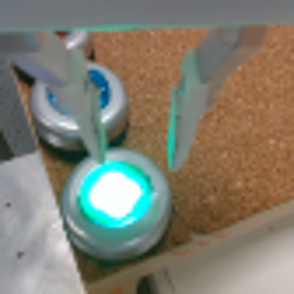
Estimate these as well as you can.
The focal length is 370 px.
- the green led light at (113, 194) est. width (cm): 4.1
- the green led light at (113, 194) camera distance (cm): 21.4
